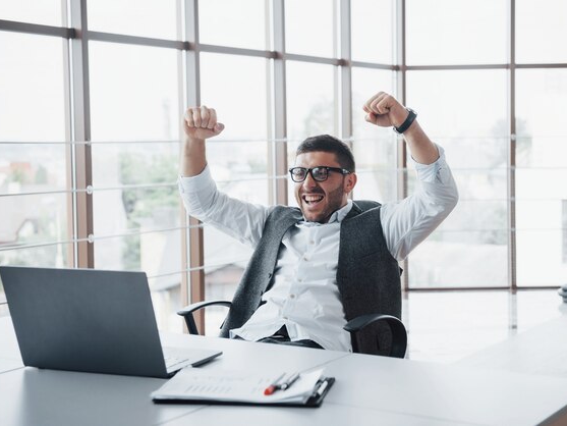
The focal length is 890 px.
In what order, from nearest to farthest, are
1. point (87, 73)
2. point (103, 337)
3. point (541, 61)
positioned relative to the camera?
point (103, 337) → point (87, 73) → point (541, 61)

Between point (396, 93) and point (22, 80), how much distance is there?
356 cm

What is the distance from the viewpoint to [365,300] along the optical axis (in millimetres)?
2694

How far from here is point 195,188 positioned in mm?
3003

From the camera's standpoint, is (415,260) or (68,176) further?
(415,260)

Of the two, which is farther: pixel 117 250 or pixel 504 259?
pixel 504 259

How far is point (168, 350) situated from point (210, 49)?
3397 millimetres

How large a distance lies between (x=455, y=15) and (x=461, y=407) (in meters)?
5.95

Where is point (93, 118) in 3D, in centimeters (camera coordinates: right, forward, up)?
(-101, 470, 50)

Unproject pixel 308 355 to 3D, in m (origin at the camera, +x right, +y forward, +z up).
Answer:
(0.06, 2.01, -0.32)

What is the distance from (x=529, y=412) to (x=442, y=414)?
0.15 m

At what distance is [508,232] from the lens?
708 centimetres

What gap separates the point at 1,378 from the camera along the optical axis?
189 cm

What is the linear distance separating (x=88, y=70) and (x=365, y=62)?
2722 mm

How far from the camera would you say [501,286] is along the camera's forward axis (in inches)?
278

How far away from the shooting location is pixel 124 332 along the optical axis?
1828mm

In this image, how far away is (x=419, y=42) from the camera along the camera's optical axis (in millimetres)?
7089

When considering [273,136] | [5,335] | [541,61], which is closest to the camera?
[5,335]

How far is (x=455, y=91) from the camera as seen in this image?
715cm

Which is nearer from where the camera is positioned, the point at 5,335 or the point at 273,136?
the point at 5,335

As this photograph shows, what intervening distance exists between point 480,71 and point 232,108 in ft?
7.90

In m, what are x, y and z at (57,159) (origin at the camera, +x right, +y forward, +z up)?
(-1.15, 4.51, 0.27)

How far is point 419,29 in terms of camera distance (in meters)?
7.09
